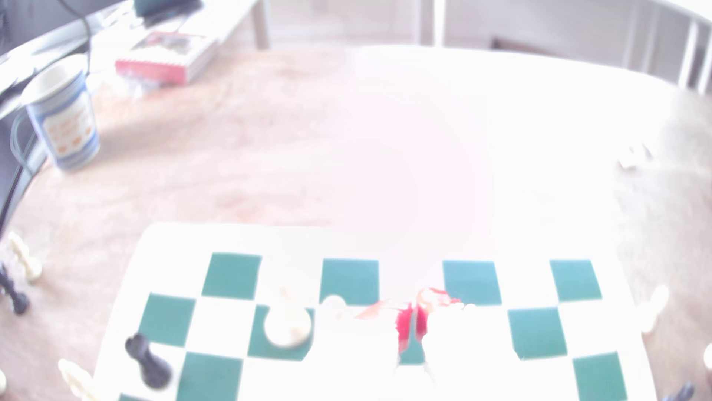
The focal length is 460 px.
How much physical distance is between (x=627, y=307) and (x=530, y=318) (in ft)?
0.26

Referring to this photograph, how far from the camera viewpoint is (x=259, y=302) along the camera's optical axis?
0.26 metres

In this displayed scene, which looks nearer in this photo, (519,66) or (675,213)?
(675,213)

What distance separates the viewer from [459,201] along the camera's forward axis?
1.091ft

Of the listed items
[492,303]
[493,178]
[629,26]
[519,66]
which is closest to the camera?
[492,303]

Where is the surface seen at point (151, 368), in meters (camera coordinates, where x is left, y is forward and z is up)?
(0.120, 0.205, -0.085)

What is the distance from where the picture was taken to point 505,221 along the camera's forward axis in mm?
320

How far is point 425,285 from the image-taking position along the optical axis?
0.28 meters

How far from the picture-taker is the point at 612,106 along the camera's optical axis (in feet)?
1.50

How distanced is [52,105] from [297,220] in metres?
0.26

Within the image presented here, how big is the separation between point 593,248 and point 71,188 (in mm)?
447

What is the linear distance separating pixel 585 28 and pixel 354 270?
83.49 inches

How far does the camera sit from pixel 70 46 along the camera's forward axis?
0.63m

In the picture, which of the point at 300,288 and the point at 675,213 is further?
the point at 675,213

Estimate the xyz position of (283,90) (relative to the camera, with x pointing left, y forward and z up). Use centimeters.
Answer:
(9.2, 44.5, 12.1)

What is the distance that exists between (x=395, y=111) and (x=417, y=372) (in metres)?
0.26

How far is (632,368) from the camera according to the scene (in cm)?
22.7

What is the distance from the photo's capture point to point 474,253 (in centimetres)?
29.6

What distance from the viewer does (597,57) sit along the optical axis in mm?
1961

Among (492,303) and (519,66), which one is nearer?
(492,303)

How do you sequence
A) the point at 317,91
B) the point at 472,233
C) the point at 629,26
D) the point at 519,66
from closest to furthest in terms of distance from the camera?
1. the point at 472,233
2. the point at 317,91
3. the point at 519,66
4. the point at 629,26

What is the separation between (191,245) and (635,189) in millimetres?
369

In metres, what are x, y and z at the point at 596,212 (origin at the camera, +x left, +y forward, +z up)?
(-0.178, 0.329, -0.002)
